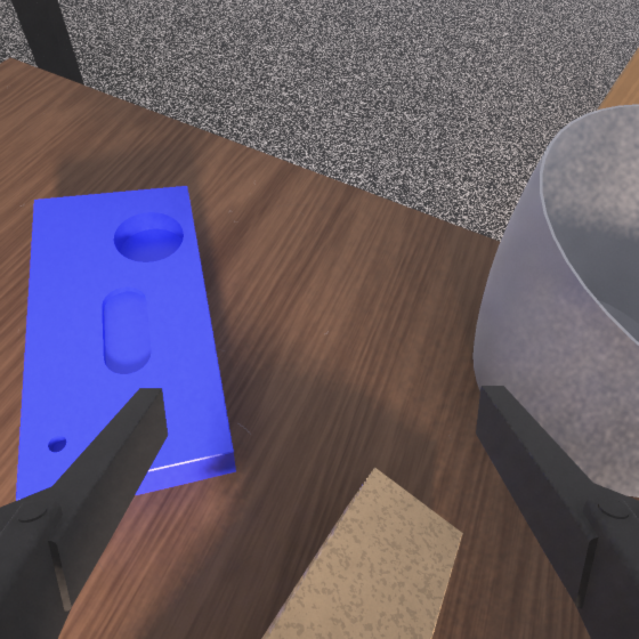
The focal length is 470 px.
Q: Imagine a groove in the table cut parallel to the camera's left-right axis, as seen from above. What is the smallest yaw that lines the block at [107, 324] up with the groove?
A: 75 degrees
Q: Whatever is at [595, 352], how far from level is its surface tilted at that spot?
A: 88 degrees
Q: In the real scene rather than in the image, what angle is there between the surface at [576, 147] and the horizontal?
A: 86 degrees
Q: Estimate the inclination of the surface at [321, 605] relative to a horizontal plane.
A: 30 degrees
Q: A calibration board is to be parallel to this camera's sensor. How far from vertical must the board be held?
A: 57 degrees
